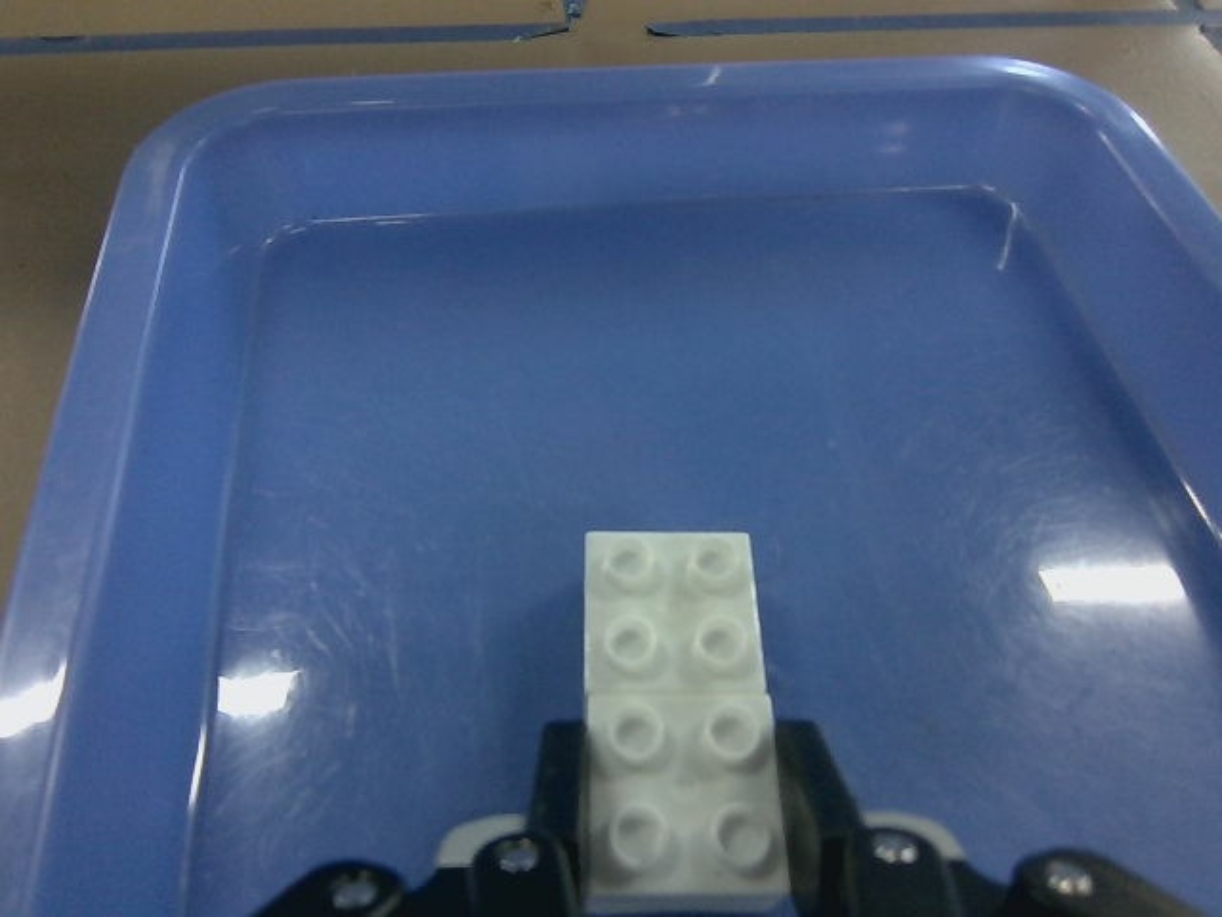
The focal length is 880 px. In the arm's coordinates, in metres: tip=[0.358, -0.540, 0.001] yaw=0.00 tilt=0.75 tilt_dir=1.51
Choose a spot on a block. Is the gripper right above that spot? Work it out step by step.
Block: at (673, 619)
Going straight down, the gripper lands at: (682, 784)
Offset right in the picture ≈ -0.003 m
Offset up in the picture ≈ 0.023 m
Picture right, in the arm's axes = (cos(yaw), sin(yaw)) = (cos(0.00), sin(0.00)) = (1.000, 0.000)
Picture up, in the arm's axes = (-sin(yaw), cos(yaw)) = (0.000, 1.000)
Move = offset right × picture right + offset up × picture up = -0.003 × (1.000, 0.000) + 0.023 × (0.000, 1.000) = (-0.003, 0.023) m
Goal = tip + move = (0.358, -0.540) + (-0.003, 0.023) = (0.355, -0.517) m
Length of the move = √((-0.003)² + 0.023²) = 0.023 m
Lined up (within 0.02 m)? 0.023 ≥ 0.02, so no
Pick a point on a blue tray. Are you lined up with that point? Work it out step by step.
Blue tray: at (881, 316)
Going straight down, the gripper lands at: (682, 784)
Offset right in the picture ≈ 0.059 m
Offset up in the picture ≈ 0.122 m
Picture right, in the arm's axes = (cos(yaw), sin(yaw)) = (cos(0.00), sin(0.00)) = (1.000, 0.000)
Picture up, in the arm's axes = (-sin(yaw), cos(yaw)) = (0.000, 1.000)
Move = offset right × picture right + offset up × picture up = 0.059 × (1.000, 0.000) + 0.122 × (0.000, 1.000) = (0.059, 0.122) m
Goal = tip + move = (0.358, -0.540) + (0.059, 0.122) = (0.417, -0.418) m
Length of the move = √(0.059² + 0.122²) = 0.136 m
Lined up (within 0.02 m)? 0.136 ≥ 0.02, so no
